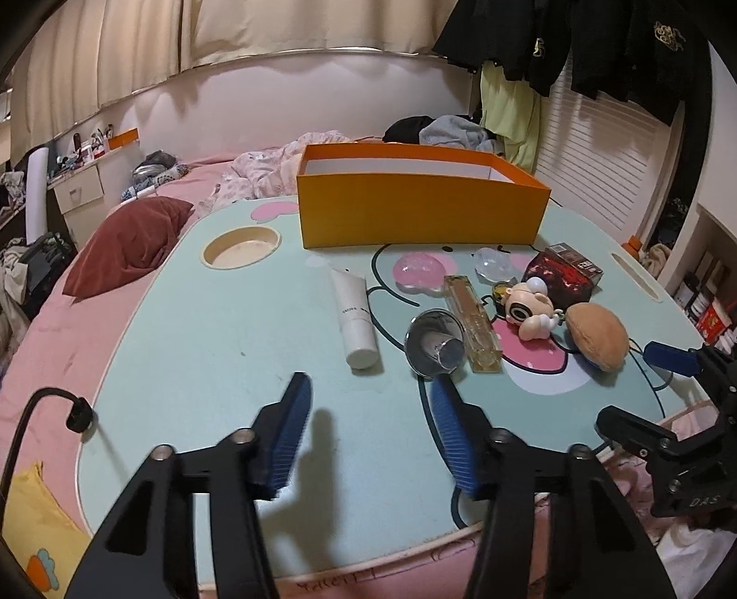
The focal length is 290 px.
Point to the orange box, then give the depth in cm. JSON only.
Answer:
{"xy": [419, 207], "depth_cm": 23.3}

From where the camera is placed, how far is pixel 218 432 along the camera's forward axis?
12.0 centimetres

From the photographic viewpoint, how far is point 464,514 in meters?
0.094

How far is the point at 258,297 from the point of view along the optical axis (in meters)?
0.197

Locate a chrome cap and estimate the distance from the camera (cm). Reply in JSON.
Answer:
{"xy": [435, 343], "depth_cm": 14.1}

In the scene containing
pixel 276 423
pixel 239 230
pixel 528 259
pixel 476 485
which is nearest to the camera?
pixel 476 485

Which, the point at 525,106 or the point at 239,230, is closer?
the point at 239,230

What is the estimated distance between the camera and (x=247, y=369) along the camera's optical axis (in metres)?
0.151

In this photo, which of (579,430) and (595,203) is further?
(595,203)

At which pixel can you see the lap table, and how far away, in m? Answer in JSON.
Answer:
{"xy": [220, 349], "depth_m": 0.160}

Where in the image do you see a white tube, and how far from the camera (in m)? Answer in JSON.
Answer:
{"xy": [353, 317], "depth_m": 0.160}

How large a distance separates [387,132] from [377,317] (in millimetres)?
1384

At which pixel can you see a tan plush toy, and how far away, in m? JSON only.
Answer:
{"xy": [599, 335], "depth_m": 0.136}

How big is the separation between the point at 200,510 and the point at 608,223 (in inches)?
41.09

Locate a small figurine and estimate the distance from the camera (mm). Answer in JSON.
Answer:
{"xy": [530, 313], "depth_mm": 160}

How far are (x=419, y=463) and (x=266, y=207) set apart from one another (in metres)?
0.314

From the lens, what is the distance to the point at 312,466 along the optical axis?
0.112 m

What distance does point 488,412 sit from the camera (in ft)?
0.437

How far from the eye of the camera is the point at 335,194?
216mm

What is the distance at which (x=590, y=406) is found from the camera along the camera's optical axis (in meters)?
0.131

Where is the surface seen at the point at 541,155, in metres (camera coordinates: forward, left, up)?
(0.884, -0.675, 0.569)

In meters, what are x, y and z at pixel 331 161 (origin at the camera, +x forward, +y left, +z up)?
(0.311, 0.044, 0.162)

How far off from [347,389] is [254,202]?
289mm
